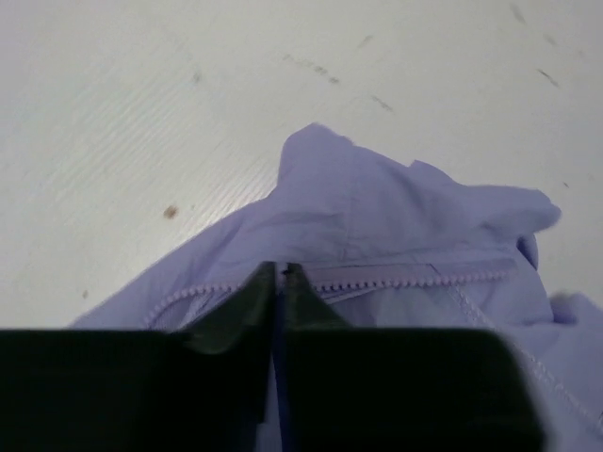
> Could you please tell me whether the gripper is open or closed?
The gripper looks closed or nearly closed.
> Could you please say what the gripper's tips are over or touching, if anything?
Lavender fabric, possibly touching it
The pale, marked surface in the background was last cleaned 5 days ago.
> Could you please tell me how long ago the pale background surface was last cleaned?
5 days ago
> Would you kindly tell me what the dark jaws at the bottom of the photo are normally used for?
They are normally used for grasping and holding things.
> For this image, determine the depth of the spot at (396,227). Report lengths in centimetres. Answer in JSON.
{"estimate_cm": 17.3}
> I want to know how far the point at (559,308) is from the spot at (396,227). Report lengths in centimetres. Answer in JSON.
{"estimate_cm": 10.0}
